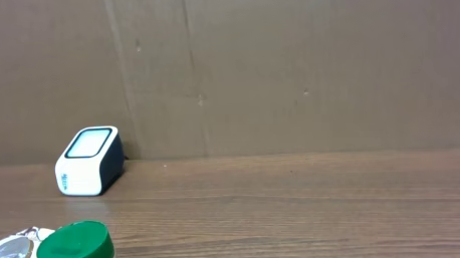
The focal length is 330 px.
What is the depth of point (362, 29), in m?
0.513
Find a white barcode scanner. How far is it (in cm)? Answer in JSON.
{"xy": [88, 170], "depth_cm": 55.6}
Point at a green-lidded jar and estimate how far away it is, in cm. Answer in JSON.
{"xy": [74, 253], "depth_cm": 29.0}
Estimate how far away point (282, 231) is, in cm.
41.5
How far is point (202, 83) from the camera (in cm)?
60.8
